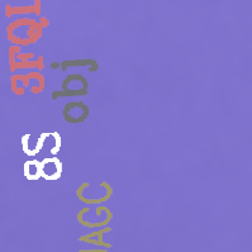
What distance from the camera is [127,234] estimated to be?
125 millimetres

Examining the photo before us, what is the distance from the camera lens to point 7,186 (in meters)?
0.118

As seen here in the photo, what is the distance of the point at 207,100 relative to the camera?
115 millimetres

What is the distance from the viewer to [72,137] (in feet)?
0.377
